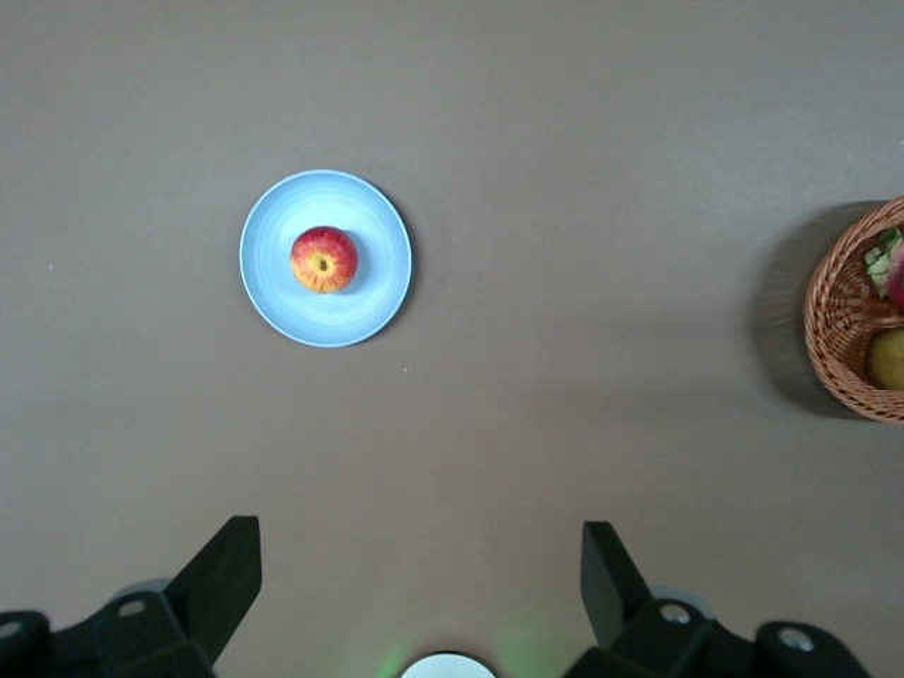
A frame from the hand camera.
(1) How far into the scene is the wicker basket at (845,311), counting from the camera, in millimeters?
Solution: 596 mm.
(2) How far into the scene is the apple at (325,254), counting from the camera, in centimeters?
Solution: 58.2 cm.
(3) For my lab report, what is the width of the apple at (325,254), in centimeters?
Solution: 7.1 cm.
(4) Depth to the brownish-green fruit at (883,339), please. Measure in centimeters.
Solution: 58.5 cm.
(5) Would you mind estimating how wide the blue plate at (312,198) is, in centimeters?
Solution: 20.1 cm.
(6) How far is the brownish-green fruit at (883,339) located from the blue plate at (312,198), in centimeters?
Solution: 64.8 cm.
